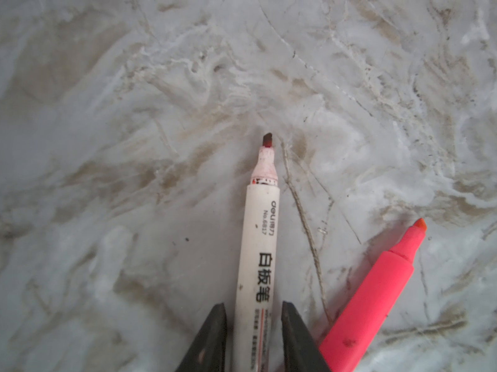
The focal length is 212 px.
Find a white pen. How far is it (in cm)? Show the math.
Position in the image: (258, 253)
Opposite edges: (240, 253), (275, 256)
Apparent span = sqrt((275 - 240)**2 + (256 - 253)**2) = 35 px
Physical span ~ 1.5 cm
Depth = focal length * physical span / apparent span = 212 * 1.5 / 35 = 9.1 cm
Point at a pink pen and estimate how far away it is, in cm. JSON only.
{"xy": [377, 292], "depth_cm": 9.9}
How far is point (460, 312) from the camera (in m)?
0.119
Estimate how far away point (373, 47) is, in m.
0.130
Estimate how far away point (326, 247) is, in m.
0.110
